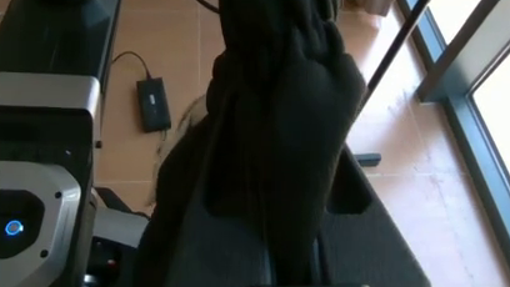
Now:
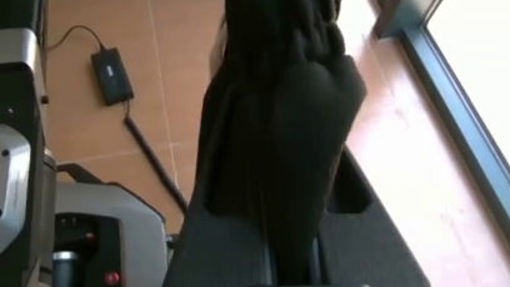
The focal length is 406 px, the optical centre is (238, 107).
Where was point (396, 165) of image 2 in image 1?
[425, 235]
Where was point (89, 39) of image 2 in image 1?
[137, 65]
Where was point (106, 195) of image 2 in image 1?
[131, 223]
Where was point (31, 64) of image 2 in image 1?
[93, 110]
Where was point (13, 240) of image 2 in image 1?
[53, 281]
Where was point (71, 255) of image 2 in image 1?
[91, 278]
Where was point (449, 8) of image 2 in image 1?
[497, 80]
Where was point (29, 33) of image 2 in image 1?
[94, 80]
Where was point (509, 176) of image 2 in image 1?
out of view
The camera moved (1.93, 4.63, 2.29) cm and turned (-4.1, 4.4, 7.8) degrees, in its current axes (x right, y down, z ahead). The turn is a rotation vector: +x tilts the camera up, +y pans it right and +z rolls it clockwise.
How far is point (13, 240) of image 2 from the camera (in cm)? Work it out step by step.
Same point in image 1: (53, 281)
Lens distortion: small
Corrected for the turn = (53, 281) rotated by (4.1, -4.4, -7.8) degrees = (44, 279)
Parallax in y = 279 - 240 = 39 px
Pixels from centre = 279 - 107 = 172 px
Depth = (focal length * move down - pixels from centre * move ahead) / parallax = (406 * 4.63 - 172 * 2.29) / 39 = (1879.78 - 393.88) / 39 = 1485.9 / 39 = 38.1 cm
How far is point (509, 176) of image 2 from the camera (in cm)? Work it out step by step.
Same point in image 1: out of view, so can't triangulate
Depth by eye ~ 127.9 cm
